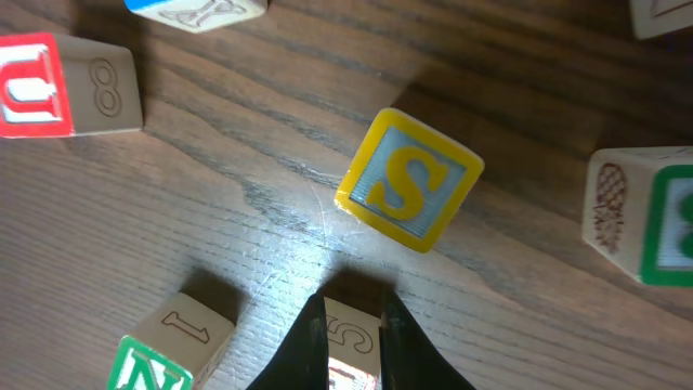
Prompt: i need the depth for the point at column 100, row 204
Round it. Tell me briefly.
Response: Roughly 15 cm from the viewpoint.

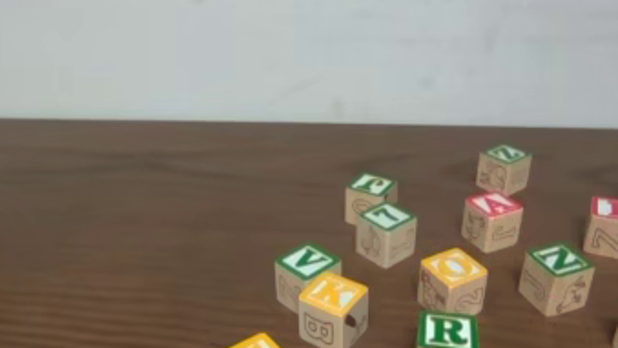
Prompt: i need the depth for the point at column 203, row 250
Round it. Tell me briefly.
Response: Roughly 42 cm from the viewpoint.

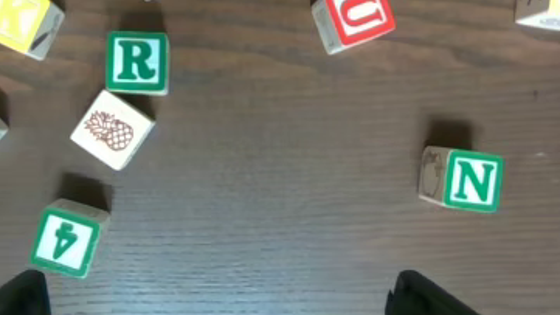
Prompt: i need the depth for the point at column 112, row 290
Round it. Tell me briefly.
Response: Roughly 28 cm from the viewpoint.

